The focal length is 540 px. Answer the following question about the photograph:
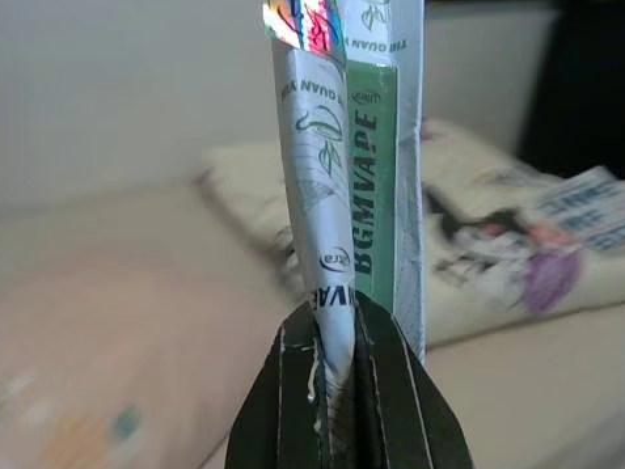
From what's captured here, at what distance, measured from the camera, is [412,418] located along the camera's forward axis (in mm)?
75

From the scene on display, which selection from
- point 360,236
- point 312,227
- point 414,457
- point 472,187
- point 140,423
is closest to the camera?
point 414,457

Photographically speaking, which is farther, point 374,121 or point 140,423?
point 140,423

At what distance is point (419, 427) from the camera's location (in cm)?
7.4

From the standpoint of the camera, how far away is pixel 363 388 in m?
0.081

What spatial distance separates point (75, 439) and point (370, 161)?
1.405ft

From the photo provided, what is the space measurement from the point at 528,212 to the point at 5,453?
2.619 ft

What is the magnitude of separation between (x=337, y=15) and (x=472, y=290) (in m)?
0.674

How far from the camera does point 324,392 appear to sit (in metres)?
0.079

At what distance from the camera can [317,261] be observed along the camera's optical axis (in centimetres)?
9.2

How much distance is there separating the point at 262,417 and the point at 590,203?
3.209 ft

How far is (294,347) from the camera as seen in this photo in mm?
83

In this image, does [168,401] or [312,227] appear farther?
[168,401]

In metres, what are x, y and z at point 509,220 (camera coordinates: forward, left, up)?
(0.860, -0.309, 0.022)

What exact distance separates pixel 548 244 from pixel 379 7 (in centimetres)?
76.0

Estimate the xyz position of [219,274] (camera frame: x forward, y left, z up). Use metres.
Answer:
(0.861, 0.150, -0.064)

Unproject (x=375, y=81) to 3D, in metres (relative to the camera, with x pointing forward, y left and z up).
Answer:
(0.136, -0.016, 0.039)

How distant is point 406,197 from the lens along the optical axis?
5.34 inches

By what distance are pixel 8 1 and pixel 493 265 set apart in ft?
2.776

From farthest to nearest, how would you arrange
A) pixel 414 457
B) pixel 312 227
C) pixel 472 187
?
pixel 472 187 > pixel 312 227 > pixel 414 457

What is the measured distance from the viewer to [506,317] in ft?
2.551

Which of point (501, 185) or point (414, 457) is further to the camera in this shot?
point (501, 185)

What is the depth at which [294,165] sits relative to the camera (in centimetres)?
9.9
